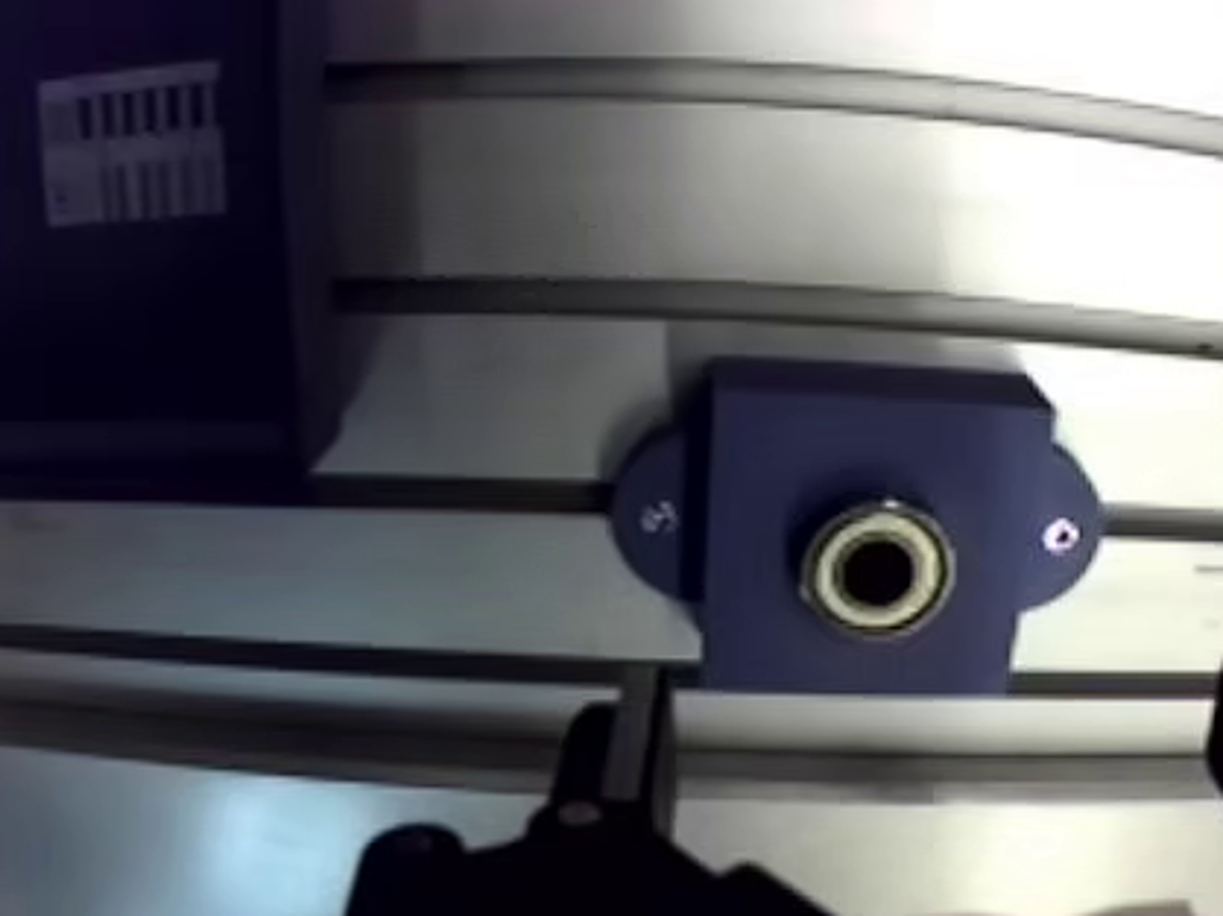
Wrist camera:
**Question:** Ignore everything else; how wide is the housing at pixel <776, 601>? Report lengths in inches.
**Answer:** 3.0 in.

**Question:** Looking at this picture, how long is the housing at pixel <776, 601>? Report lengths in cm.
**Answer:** 11.8 cm.

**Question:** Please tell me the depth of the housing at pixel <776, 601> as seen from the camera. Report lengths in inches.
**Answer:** 10.0 in.

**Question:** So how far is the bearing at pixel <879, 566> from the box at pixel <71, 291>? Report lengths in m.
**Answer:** 0.205 m.

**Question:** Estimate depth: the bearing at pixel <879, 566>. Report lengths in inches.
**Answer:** 9.8 in.

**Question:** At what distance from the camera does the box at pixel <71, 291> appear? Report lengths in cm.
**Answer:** 23.1 cm.

